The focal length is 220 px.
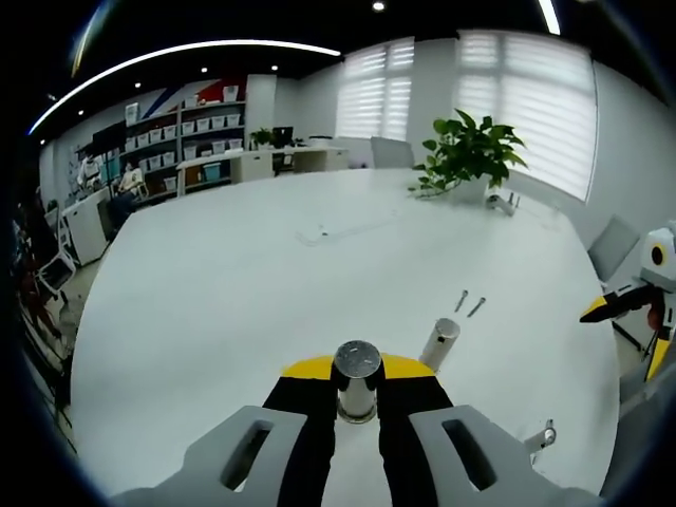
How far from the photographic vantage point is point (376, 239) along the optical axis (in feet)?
1.344

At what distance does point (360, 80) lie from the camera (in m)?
2.927

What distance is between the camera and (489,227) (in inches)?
21.44

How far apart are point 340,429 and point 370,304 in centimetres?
15.0

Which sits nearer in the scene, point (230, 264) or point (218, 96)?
point (230, 264)

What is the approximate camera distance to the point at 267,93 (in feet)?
12.379

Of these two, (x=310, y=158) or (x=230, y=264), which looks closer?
(x=230, y=264)

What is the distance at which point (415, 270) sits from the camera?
1.074 ft

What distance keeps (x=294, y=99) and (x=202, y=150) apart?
8.277 feet

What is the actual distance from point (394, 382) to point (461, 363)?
15.4 centimetres

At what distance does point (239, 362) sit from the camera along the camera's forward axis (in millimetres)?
171

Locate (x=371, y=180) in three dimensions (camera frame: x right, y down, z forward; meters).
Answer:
(0.078, -0.335, 0.912)

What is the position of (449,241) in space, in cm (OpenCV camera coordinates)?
(19.9, -3.6, 43.3)

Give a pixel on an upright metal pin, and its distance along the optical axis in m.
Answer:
[358, 364], 0.092 m

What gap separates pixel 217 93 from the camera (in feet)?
10.065

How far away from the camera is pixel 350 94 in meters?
3.208

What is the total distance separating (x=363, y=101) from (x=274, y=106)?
8.061 ft

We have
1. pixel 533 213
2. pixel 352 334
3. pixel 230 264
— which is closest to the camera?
pixel 352 334
